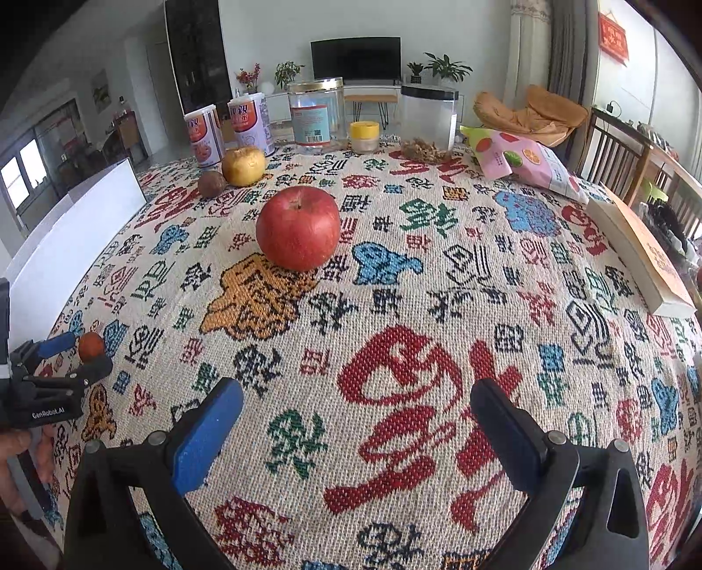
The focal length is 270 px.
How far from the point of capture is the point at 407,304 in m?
0.17

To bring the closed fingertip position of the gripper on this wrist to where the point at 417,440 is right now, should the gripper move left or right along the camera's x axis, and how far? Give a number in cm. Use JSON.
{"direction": "right", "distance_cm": 3.2}

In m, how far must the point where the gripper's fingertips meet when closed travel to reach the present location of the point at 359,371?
0.03

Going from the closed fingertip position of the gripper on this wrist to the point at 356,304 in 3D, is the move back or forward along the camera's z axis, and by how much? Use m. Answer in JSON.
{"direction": "forward", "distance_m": 0.050}

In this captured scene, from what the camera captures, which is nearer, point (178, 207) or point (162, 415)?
point (162, 415)

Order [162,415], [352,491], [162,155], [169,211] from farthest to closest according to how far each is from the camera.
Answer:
[162,155]
[169,211]
[162,415]
[352,491]

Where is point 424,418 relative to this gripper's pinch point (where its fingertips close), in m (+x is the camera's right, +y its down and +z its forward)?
(0.037, 0.027, 0.007)

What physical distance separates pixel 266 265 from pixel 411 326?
12.9cm

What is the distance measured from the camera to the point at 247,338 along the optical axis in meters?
0.17

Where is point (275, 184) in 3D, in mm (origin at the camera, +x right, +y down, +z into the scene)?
(-104, -154, 319)

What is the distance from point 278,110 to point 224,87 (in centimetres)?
75.0

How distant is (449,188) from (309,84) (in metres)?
0.26

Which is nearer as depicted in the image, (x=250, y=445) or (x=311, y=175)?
(x=250, y=445)

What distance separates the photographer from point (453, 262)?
209 mm

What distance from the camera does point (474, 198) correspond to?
0.27 meters

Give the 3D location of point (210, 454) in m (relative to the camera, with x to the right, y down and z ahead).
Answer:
(-0.048, 0.051, 0.070)

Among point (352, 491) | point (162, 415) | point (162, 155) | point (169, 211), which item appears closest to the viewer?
point (352, 491)

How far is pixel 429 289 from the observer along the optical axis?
0.19 m

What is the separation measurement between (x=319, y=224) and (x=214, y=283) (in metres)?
0.11

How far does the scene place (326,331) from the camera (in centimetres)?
17.5

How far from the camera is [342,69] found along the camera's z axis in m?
1.88

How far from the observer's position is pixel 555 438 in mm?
57

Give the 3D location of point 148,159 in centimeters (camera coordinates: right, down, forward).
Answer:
(-292.2, -201.0, 257.3)

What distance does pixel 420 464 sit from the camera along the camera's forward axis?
4.71 inches

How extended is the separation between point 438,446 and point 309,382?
0.08 metres

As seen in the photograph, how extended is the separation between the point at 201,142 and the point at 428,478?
0.56 meters

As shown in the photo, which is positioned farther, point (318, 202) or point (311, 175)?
point (311, 175)
